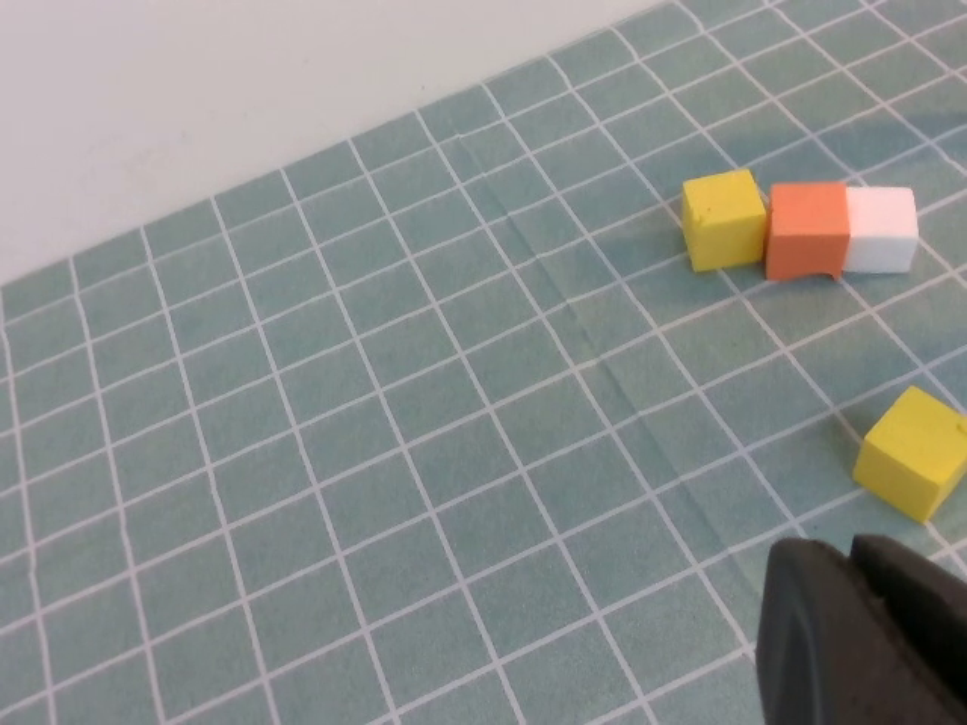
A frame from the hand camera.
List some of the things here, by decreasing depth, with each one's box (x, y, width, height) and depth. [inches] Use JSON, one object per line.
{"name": "yellow cube", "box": [683, 169, 83, 103], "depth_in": 19.1}
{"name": "white cube", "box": [843, 187, 76, 86], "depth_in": 18.5}
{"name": "orange cube", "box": [766, 183, 85, 98], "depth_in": 18.5}
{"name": "yellow cube", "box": [854, 387, 113, 136], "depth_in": 15.2}

